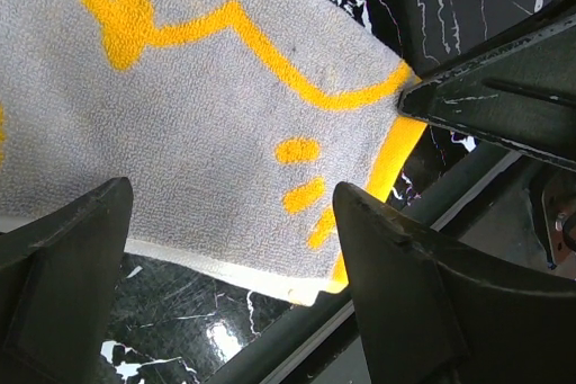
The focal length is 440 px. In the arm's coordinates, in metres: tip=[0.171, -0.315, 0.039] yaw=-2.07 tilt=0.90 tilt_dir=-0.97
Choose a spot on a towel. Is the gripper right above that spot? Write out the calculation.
Towel: at (82, 33)
Spot straight below the gripper: (202, 184)
Error right in the picture ~ -0.043 m
Error up in the picture ~ 0.053 m
Picture right, in the arm's axes = (cos(yaw), sin(yaw)) = (cos(-2.07), sin(-2.07)) = (-0.479, -0.878)
Picture up, in the arm's axes = (-sin(yaw), cos(yaw)) = (0.878, -0.479)
Move = error right * picture right + error up * picture up = -0.043 * (-0.479, -0.878) + 0.053 * (0.878, -0.479) = (0.067, 0.012) m
Target = tip + move = (0.171, -0.315) + (0.067, 0.012) = (0.238, -0.303) m
Length of the move = sqrt(0.067**2 + 0.012**2) = 0.068 m
Lined up (within 0.02 m)? 0.068 >= 0.02, so no
